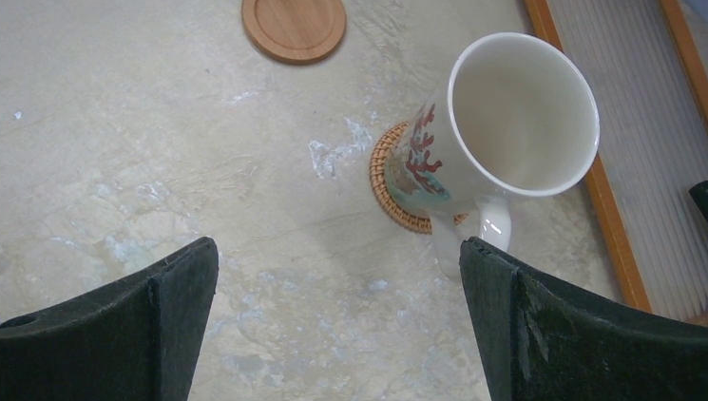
Operator: If I'm looking through this camera, how far away is the spot at (117, 45)?
(a) 25.9 inches
(b) 12.6 inches
Robot: b
Operator: the spot at (258, 248) further from lens than the spot at (150, 285)
(a) Yes
(b) No
Robot: a
Operator: Is the distance from the camera to the spot at (672, 0) greater than the distance to the spot at (46, 114)?
(a) Yes
(b) No
Robot: a
Operator: closer to camera: the spot at (47, 179) or the spot at (372, 54)?
(a) the spot at (372, 54)
(b) the spot at (47, 179)
Robot: b
